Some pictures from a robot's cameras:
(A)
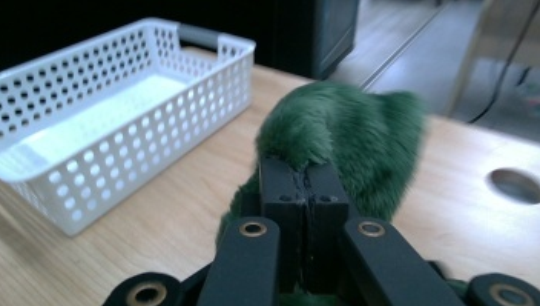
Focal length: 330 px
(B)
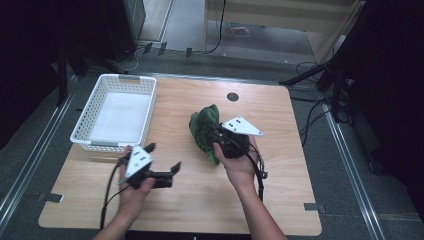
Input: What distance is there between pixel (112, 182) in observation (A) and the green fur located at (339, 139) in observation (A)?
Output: distance from pixel (112, 182) in observation (A) to the green fur located at (339, 139) in observation (A) is roughly 278 mm
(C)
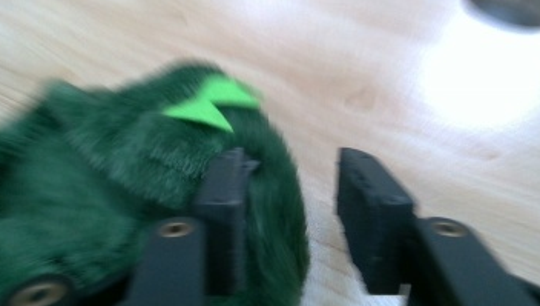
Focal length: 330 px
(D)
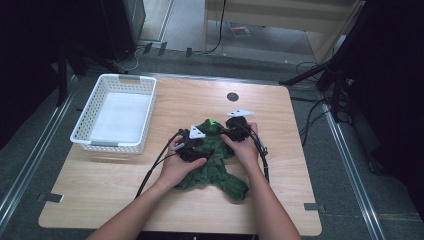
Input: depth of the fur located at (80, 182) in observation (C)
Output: The fur located at (80, 182) in observation (C) appears at a camera distance of 122 mm.
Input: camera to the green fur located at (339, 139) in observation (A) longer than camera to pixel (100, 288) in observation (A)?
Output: No
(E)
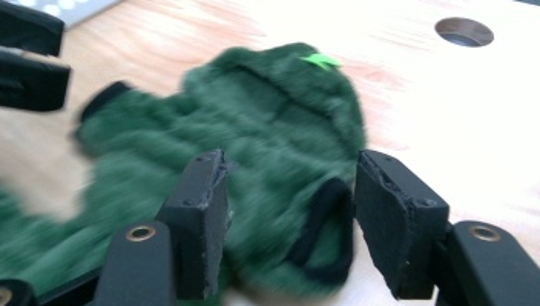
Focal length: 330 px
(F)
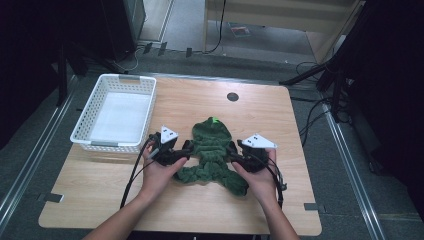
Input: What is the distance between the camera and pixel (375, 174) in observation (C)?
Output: Seen from the camera, pixel (375, 174) in observation (C) lies at a depth of 88 mm.
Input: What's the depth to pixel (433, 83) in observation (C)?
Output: Looking through the camera, pixel (433, 83) in observation (C) is about 179 mm away.
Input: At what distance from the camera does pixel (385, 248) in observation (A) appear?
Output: The range from the camera to pixel (385, 248) in observation (A) is 69 mm.
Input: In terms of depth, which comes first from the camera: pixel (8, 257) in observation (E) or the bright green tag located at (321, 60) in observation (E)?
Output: Comparing pixel (8, 257) in observation (E) with the bright green tag located at (321, 60) in observation (E), the nearer to the camera is pixel (8, 257) in observation (E).
